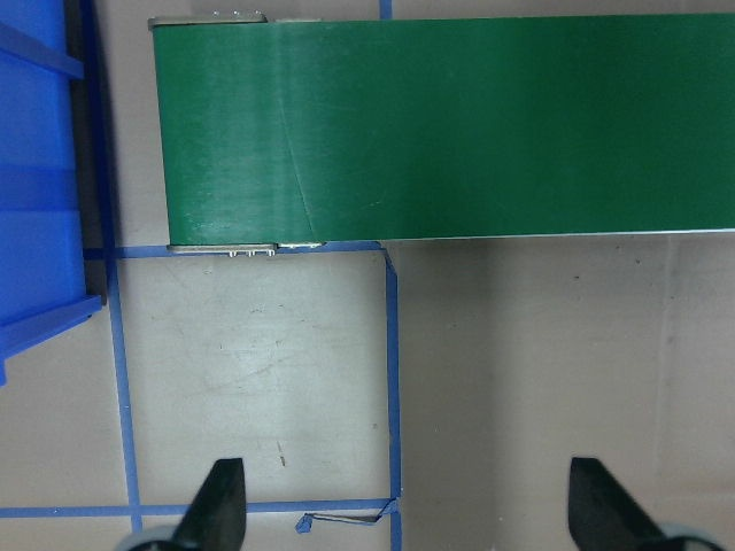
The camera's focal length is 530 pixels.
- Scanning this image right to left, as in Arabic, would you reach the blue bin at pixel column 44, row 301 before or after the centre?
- After.
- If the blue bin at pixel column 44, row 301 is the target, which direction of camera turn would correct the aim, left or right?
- Left.
